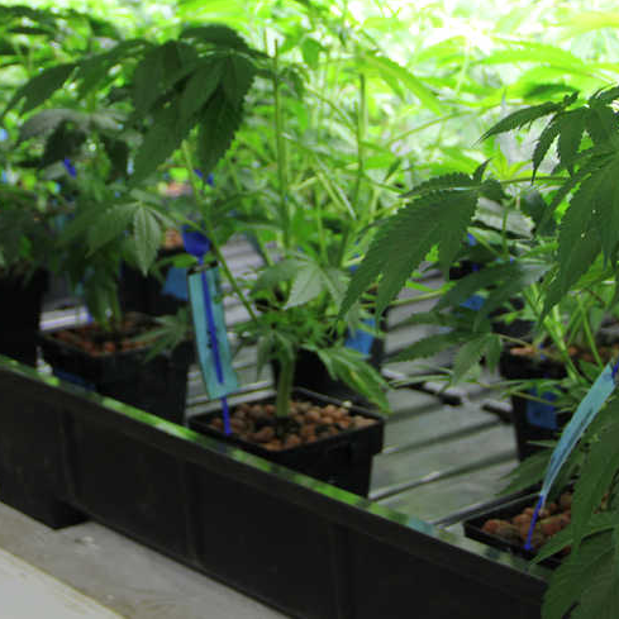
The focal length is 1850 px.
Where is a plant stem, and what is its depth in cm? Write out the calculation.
Position in the image: (280, 151)
Edges: (275, 52), (285, 255)
Span in pixels = √((285 − 275)² + (255 − 52)²) = 203 px
Actual span ≈ 14.8 cm
Depth = focal length × actual span / span in pixels = 1850 × 14.8 / 203 = 134.9 cm
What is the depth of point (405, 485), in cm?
140.9
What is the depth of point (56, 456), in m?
1.322
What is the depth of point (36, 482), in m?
1.342
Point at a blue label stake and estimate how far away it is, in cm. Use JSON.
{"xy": [584, 419], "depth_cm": 98.9}
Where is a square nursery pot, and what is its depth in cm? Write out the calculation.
Position in the image: (318, 453)
Edges: (189, 423), (376, 453)
Span in pixels = √((376 − 189)² + (453 − 423)²) = 189 px
Actual span ≈ 13.6 cm
Depth = focal length × actual span / span in pixels = 1850 × 13.6 / 189 = 133.1 cm
